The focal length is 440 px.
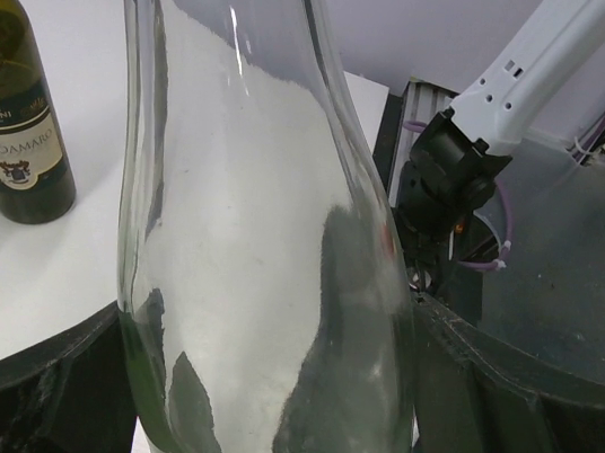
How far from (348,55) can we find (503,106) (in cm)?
39.4

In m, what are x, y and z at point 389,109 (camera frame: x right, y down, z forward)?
(0.134, -0.179, 0.688)

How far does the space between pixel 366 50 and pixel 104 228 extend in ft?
1.623

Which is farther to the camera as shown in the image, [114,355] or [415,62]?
[415,62]

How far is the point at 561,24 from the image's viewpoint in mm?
348

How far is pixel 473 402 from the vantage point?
8.5cm

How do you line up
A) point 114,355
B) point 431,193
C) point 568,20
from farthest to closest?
point 431,193, point 568,20, point 114,355

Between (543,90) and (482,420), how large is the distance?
0.370 m

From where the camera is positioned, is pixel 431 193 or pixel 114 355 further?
pixel 431 193

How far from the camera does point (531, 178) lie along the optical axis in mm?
651

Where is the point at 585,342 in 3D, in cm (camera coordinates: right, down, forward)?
(31.8, 13.0, 48.6)

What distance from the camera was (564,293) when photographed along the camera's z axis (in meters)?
0.524

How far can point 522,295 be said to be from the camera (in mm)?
508

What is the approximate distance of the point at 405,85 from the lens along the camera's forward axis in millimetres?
742

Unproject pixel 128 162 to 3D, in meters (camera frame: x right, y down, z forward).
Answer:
(-0.180, -0.065, 0.459)

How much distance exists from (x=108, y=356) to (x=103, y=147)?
456 millimetres

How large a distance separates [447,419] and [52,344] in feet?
0.305

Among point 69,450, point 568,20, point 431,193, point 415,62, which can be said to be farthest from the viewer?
point 415,62

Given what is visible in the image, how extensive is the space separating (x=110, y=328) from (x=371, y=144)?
0.550 meters

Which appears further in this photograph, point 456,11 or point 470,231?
point 456,11

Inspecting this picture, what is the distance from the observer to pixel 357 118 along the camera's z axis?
644 mm

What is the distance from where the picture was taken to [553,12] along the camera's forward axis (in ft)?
1.152

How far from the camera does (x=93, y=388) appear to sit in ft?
0.323
